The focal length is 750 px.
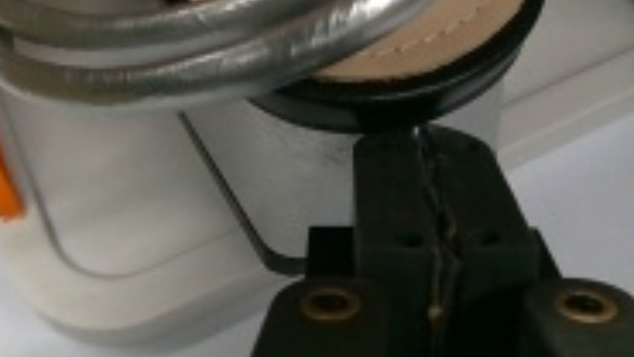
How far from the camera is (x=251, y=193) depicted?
0.372ft

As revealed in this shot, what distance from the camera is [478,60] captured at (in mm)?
85

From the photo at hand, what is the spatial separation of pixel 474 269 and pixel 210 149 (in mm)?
61

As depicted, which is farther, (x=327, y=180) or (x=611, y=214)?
(x=611, y=214)

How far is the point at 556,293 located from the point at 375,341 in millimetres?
19

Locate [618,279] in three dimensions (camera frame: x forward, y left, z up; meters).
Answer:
(0.152, -0.063, -0.021)

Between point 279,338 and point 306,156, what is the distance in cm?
3.5

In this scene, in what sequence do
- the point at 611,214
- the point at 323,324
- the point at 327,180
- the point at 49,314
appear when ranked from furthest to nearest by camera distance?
1. the point at 611,214
2. the point at 49,314
3. the point at 327,180
4. the point at 323,324

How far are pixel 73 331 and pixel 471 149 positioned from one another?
8.5 cm

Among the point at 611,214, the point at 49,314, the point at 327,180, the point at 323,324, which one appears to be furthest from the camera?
the point at 611,214

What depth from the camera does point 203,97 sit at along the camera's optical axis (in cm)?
8.0

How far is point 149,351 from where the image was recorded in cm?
14.5

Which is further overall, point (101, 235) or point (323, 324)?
point (101, 235)

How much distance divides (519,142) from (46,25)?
3.98 inches

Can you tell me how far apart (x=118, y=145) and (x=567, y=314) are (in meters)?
0.108

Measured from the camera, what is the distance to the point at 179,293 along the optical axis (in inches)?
5.44

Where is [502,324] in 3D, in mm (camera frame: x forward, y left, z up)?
(76, -19, -15)

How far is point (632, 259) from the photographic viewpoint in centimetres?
15.4

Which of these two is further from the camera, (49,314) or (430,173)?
(49,314)

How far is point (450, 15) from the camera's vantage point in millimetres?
88

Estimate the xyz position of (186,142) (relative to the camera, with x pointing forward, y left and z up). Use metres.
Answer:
(0.153, 0.026, 0.007)

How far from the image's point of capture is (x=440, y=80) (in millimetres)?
84

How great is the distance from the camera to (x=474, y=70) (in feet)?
0.277
